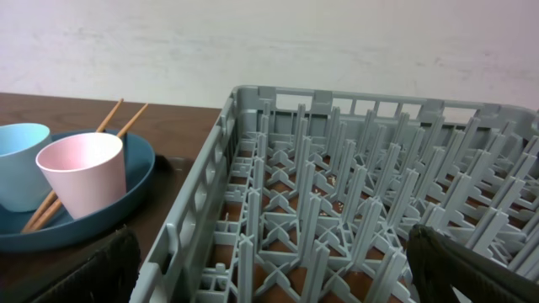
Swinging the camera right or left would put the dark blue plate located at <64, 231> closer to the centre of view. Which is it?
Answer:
left
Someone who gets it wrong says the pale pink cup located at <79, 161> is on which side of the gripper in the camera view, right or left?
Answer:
right
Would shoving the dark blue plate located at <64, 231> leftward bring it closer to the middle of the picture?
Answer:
no
